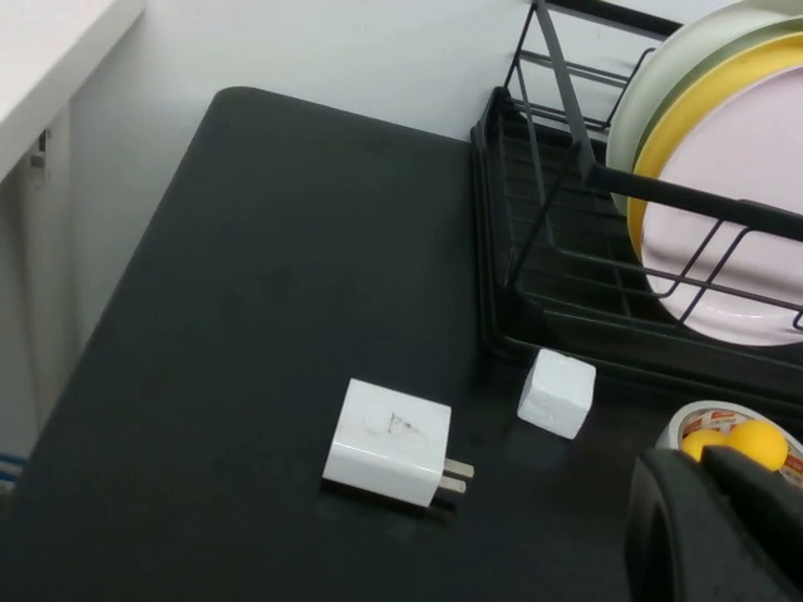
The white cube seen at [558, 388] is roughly 4 centimeters across.
